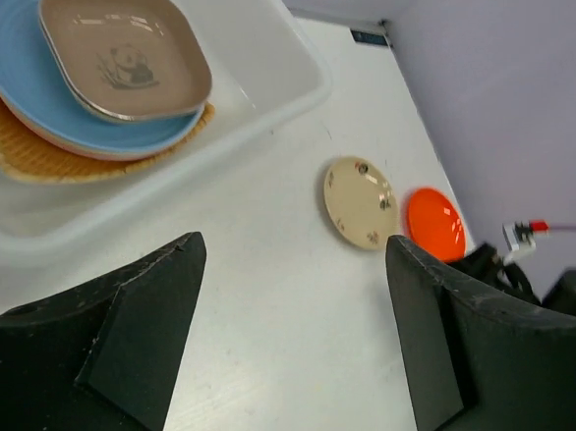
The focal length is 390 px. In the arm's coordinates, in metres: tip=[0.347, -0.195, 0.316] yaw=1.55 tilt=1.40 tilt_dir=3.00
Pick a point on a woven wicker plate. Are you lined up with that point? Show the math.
Woven wicker plate: pixel (29, 160)
Going straight down, the gripper lands at: (120, 329)
Error right in the image ~ -0.110 m
Error up in the image ~ 0.118 m
Image right, in the arm's axes = (cos(yaw), sin(yaw)) = (cos(1.55), sin(1.55)) = (0.021, 1.000)
Image up, in the arm's axes = (-sin(yaw), cos(yaw)) = (-1.000, 0.021)
Move = error right * image right + error up * image up = -0.110 * (0.021, 1.000) + 0.118 * (-1.000, 0.021) = (-0.120, -0.108) m
New position = tip + move = (0.347, -0.195) + (-0.120, -0.108) = (0.227, -0.303) m
Length of the move = sqrt((-0.120)**2 + (-0.108)**2) = 0.161 m
Lined up (within 0.02 m)? 0.161 >= 0.02, so no
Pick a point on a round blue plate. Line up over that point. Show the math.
Round blue plate: pixel (33, 87)
Going straight down, the gripper lands at: (120, 329)
Error right in the image ~ -0.126 m
Error up in the image ~ 0.178 m
Image right, in the arm's axes = (cos(yaw), sin(yaw)) = (cos(1.55), sin(1.55)) = (0.021, 1.000)
Image up, in the arm's axes = (-sin(yaw), cos(yaw)) = (-1.000, 0.021)
Move = error right * image right + error up * image up = -0.126 * (0.021, 1.000) + 0.178 * (-1.000, 0.021) = (-0.181, -0.122) m
New position = tip + move = (0.347, -0.195) + (-0.181, -0.122) = (0.166, -0.317) m
Length of the move = sqrt((-0.181)**2 + (-0.122)**2) = 0.218 m
Lined up before the move (within 0.02 m)? 0.218 >= 0.02, so no
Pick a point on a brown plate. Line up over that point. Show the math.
Brown plate: pixel (125, 48)
Going straight down, the gripper lands at: (120, 329)
Error right in the image ~ -0.069 m
Error up in the image ~ 0.255 m
Image right, in the arm's axes = (cos(yaw), sin(yaw)) = (cos(1.55), sin(1.55)) = (0.021, 1.000)
Image up, in the arm's axes = (-sin(yaw), cos(yaw)) = (-1.000, 0.021)
Move = error right * image right + error up * image up = -0.069 * (0.021, 1.000) + 0.255 * (-1.000, 0.021) = (-0.256, -0.064) m
New position = tip + move = (0.347, -0.195) + (-0.256, -0.064) = (0.091, -0.259) m
Length of the move = sqrt((-0.256)**2 + (-0.064)**2) = 0.264 m
Lined up before the move (within 0.02 m)? 0.264 >= 0.02, so no
